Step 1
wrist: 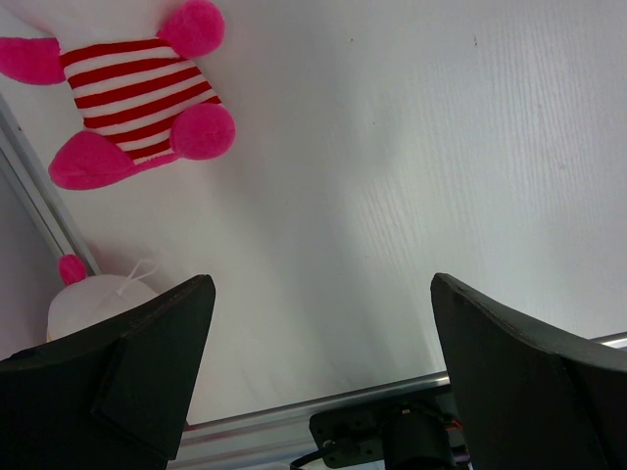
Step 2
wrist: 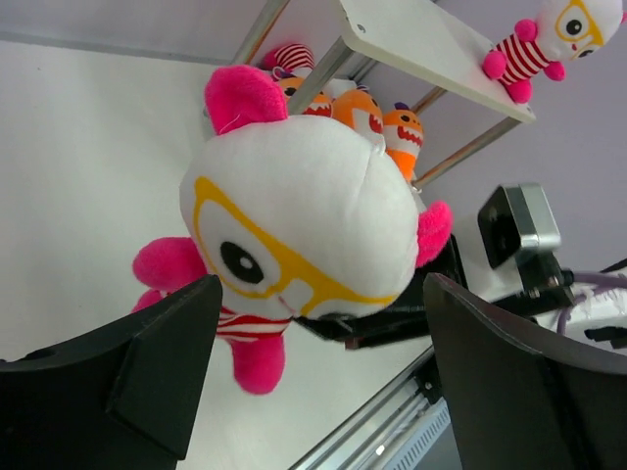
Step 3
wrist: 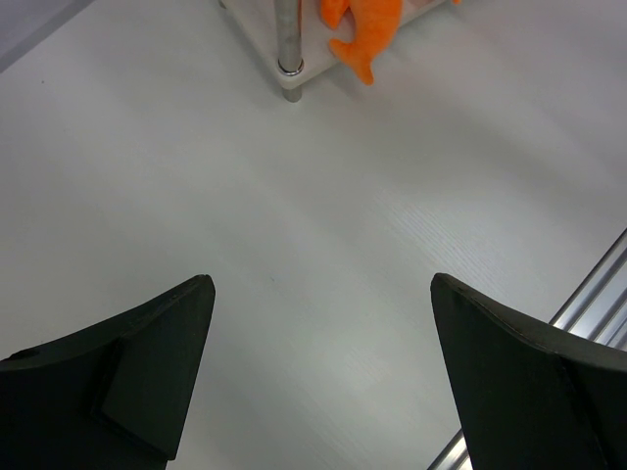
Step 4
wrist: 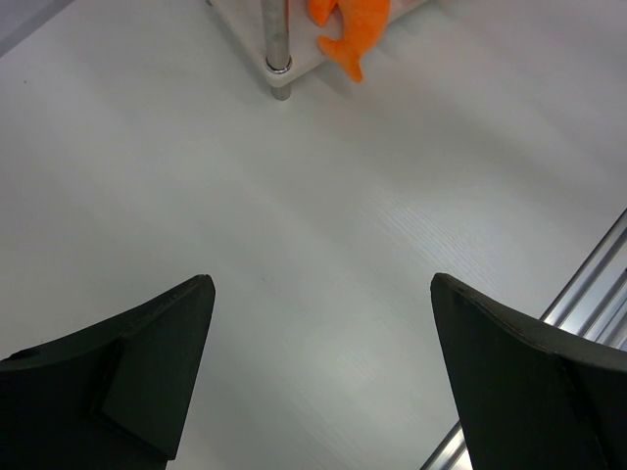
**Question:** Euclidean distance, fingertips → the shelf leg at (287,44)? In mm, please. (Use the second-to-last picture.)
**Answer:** Estimated at 309 mm.

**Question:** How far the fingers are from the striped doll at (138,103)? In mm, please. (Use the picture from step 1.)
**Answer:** It measures 169 mm.

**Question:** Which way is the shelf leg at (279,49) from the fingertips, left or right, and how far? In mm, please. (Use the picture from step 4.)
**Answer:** Roughly 43 mm to the left.

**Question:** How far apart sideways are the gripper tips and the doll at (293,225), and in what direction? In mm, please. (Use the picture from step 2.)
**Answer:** 11 mm to the left, more or less.

